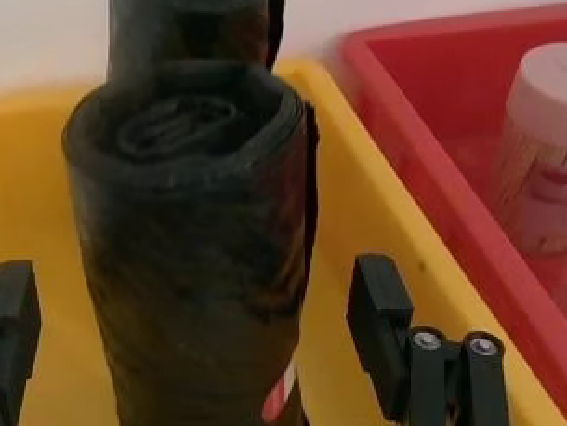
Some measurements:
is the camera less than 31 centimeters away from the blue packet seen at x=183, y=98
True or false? No blue packet in this image.
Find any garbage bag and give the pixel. x=186, y=235
